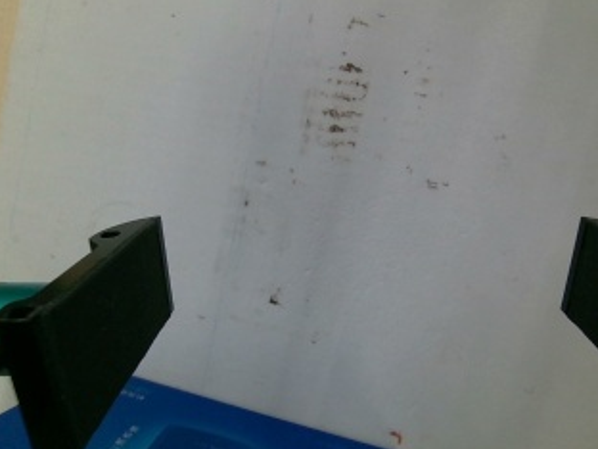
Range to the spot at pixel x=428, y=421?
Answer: 29.8 centimeters
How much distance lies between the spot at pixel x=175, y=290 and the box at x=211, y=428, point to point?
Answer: 10.2 centimeters
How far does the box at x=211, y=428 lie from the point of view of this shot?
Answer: 28.8 centimeters
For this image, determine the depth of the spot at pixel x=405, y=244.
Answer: 29.7 centimeters
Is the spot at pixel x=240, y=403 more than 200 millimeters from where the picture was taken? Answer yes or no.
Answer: yes
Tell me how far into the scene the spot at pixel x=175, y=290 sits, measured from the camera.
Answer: 32.5 centimeters
